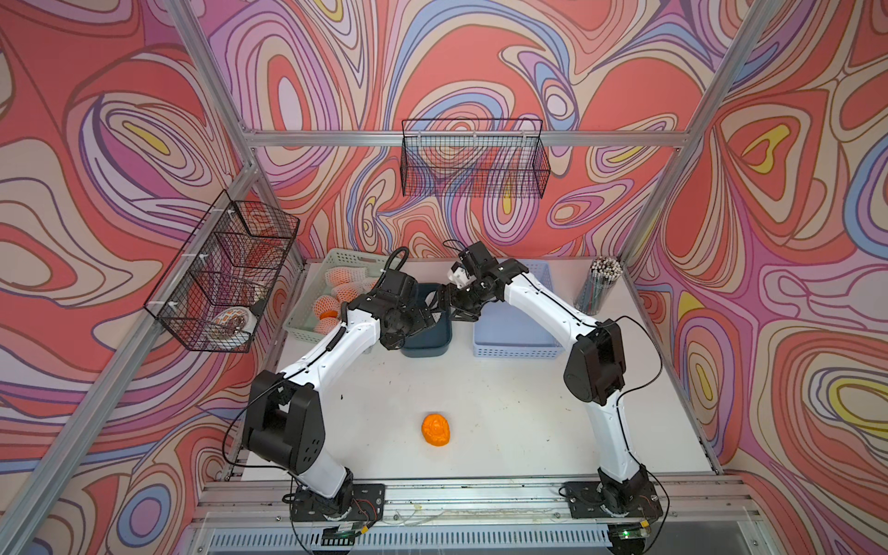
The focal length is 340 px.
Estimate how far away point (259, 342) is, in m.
1.01
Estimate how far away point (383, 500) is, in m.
0.75
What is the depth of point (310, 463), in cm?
47.0
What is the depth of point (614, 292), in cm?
99.8
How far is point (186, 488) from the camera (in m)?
0.71
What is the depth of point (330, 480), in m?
0.61
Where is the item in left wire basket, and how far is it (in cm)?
(234, 324), 71.5 cm
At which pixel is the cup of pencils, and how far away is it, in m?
(603, 273), 0.942 m
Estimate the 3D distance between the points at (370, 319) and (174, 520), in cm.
59.9
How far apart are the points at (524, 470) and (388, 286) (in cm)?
53.5
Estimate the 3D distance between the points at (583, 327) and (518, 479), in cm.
43.3
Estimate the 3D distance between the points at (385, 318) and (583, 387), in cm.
36.0
